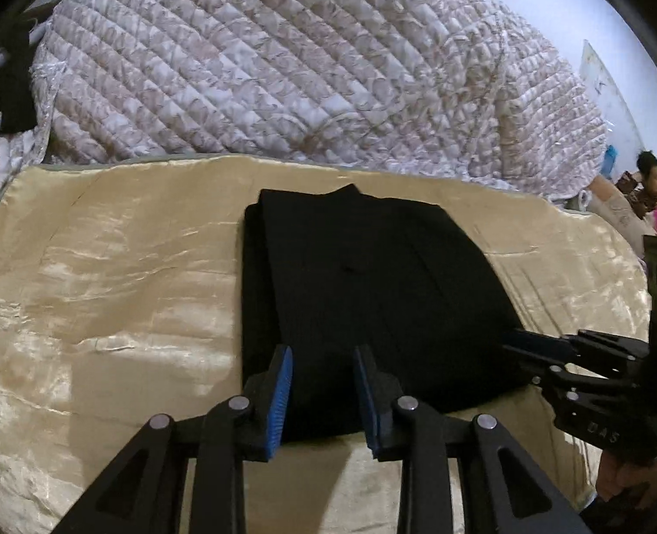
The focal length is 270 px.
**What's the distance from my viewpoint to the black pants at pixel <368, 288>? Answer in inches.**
I'd say 6.7 in.

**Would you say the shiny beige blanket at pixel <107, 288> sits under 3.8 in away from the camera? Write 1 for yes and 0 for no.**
0

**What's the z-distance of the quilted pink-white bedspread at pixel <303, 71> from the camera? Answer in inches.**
12.2 in, roughly.

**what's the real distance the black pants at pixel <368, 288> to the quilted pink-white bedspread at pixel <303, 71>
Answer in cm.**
Just about 33.4 cm.

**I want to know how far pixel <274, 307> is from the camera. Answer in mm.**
I'd say 156 mm.

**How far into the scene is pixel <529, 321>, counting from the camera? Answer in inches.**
It's 8.2 in away.

